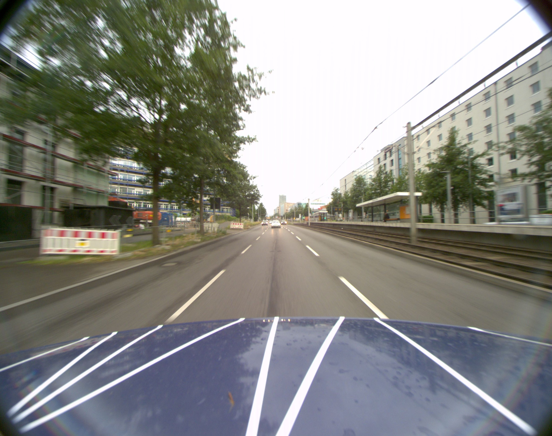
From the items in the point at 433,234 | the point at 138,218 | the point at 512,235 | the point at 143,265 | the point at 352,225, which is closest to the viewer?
the point at 143,265

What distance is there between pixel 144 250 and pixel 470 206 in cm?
3974

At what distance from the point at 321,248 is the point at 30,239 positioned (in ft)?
53.1

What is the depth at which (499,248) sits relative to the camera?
1027 cm

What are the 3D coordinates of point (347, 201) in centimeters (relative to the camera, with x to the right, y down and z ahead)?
(2628, -683, 7187)

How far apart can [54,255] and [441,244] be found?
19.1 metres

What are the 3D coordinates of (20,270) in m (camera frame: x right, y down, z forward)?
(-8.14, 1.58, 6.14)

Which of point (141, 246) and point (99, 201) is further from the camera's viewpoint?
point (99, 201)

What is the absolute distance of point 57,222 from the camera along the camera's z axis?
1488cm

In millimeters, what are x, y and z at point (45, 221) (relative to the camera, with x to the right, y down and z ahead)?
(-18541, 75, 15485)

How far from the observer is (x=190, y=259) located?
8623 mm

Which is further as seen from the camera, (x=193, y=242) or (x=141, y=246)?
(x=193, y=242)

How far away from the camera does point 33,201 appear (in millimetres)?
13271

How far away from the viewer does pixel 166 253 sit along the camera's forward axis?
31.1 feet

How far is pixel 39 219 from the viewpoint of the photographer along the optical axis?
13674mm

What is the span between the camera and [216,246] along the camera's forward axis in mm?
12806

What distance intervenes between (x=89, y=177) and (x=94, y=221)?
169 inches

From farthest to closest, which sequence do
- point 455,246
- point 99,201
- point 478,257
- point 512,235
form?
1. point 99,201
2. point 455,246
3. point 512,235
4. point 478,257

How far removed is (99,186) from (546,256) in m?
29.9

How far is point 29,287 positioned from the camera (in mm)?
4928

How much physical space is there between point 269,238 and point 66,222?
14.4 m

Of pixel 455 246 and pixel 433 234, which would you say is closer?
pixel 455 246

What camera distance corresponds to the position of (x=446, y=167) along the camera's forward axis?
27.6 m
